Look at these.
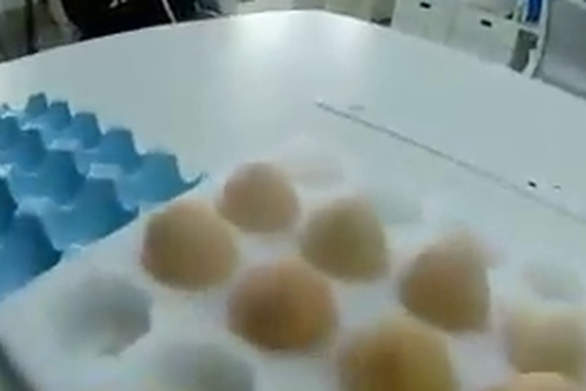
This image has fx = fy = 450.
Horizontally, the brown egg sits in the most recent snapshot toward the left.
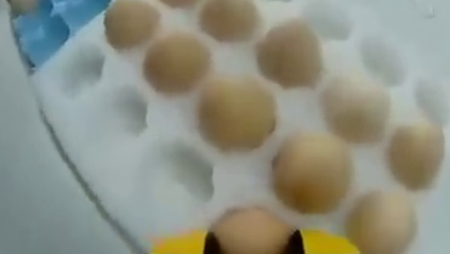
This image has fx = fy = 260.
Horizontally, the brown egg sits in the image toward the right.
